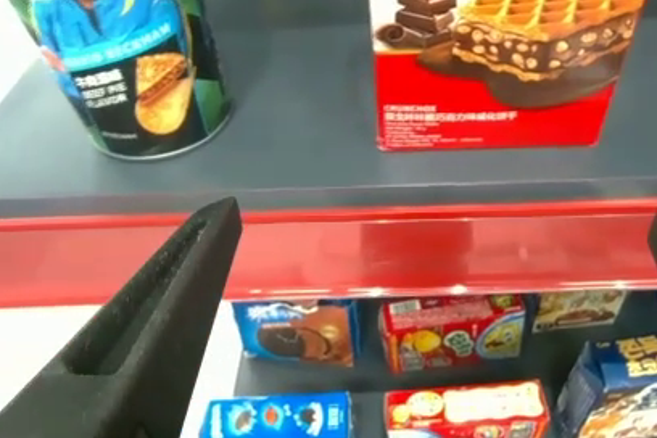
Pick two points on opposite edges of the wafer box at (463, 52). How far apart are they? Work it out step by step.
Real size ~ 9.1 cm
Edge pixels: (376, 52), (625, 52)
Size in the image = 625 - 376 = 249 px
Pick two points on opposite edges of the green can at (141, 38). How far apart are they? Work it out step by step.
Real size ~ 6.2 cm
Edge pixels: (48, 63), (205, 21)
Size in the image = sqrt((205 - 48)**2 + (63 - 21)**2) = 163 px
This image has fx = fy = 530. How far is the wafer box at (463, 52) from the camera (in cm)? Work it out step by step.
Depth = focal length * real size / size in the image = 530 * 9.1 / 249 = 19.4 cm
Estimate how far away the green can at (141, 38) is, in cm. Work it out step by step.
Depth = focal length * real size / size in the image = 530 * 6.2 / 163 = 20.2 cm
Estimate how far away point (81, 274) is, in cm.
22.2
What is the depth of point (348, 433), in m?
0.458
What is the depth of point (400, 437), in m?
0.466
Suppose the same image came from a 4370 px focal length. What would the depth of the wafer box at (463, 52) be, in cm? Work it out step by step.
Depth = focal length * real size / size in the image = 4370 * 9.1 / 249 = 159.7 cm
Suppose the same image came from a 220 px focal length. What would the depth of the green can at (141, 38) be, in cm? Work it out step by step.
Depth = focal length * real size / size in the image = 220 * 6.2 / 163 = 8.4 cm
